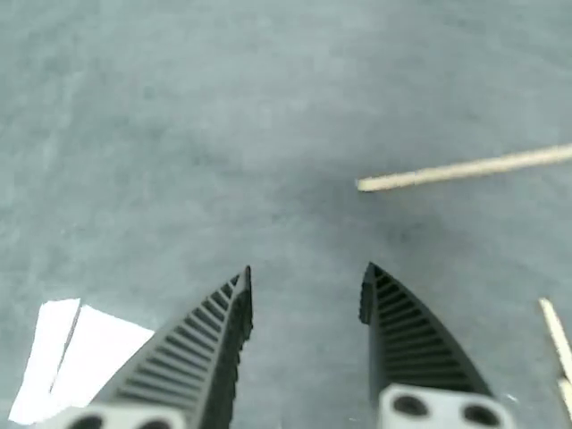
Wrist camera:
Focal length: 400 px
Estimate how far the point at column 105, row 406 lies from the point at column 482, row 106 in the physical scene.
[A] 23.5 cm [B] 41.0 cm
[A] 23.5 cm
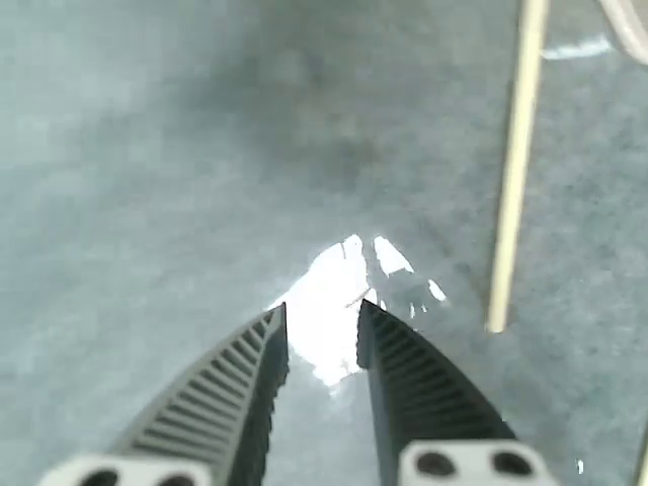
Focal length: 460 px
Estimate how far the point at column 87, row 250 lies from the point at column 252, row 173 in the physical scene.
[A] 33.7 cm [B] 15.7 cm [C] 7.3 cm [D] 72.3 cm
[C] 7.3 cm
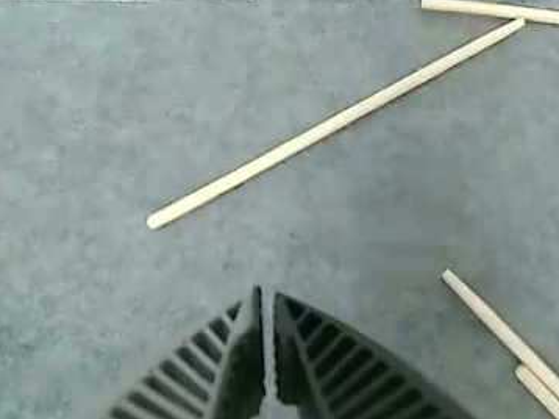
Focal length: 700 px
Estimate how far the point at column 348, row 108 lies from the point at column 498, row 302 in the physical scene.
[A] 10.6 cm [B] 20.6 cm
[A] 10.6 cm
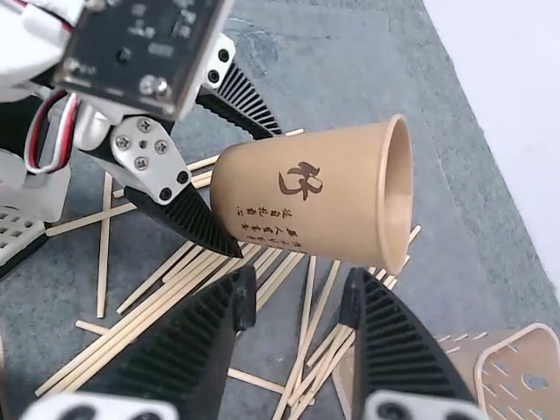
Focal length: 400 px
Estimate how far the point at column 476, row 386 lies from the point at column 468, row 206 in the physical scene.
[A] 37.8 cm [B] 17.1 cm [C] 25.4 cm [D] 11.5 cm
[C] 25.4 cm
